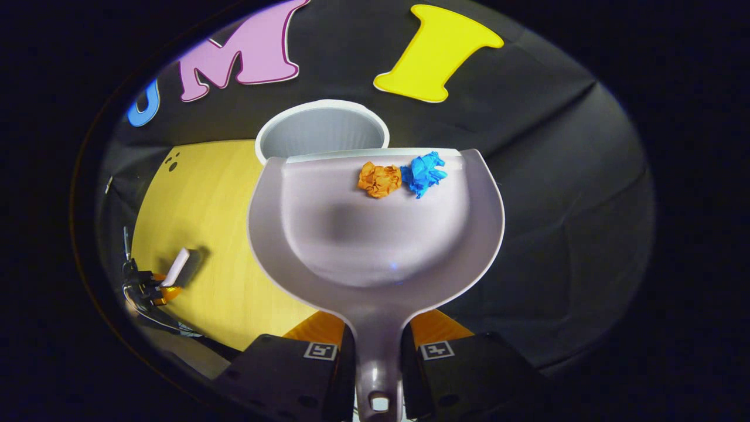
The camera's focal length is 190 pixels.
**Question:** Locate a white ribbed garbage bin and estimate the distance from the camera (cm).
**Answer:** column 322, row 129, 35.4cm

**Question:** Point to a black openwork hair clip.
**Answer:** I don't see the black openwork hair clip anywhere in the frame.

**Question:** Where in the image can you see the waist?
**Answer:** This photo doesn't show any waist.

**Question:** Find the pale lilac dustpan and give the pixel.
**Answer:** column 375, row 235

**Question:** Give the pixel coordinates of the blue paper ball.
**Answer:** column 423, row 173

